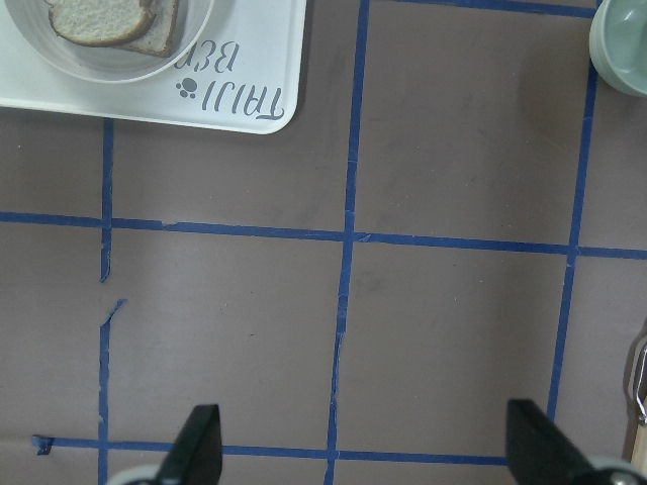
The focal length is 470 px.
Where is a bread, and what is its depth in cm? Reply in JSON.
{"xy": [88, 22], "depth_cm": 41.7}
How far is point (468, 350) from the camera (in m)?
0.50
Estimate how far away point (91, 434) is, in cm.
49.6
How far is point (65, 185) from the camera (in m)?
0.47
